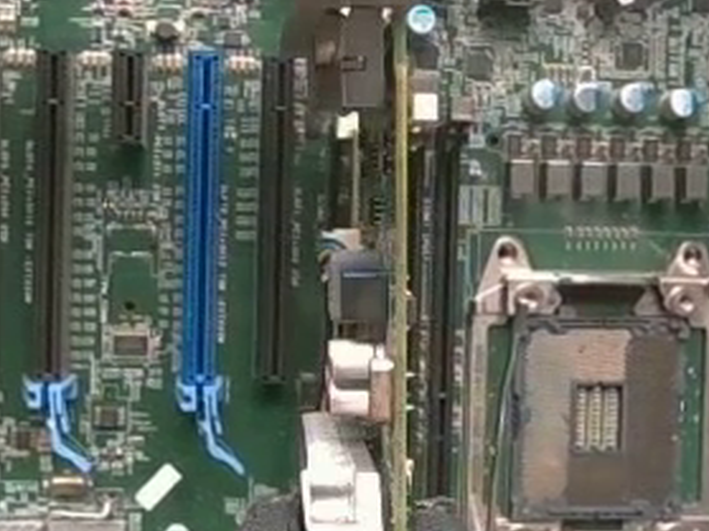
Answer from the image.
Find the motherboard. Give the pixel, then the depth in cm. (x=120, y=247), 28 centimetres
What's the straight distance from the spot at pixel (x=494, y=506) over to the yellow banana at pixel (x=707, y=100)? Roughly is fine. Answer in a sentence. This image doesn't seem to have a yellow banana in it.
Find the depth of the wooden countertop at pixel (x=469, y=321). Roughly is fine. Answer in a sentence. I can't find the wooden countertop in this picture.
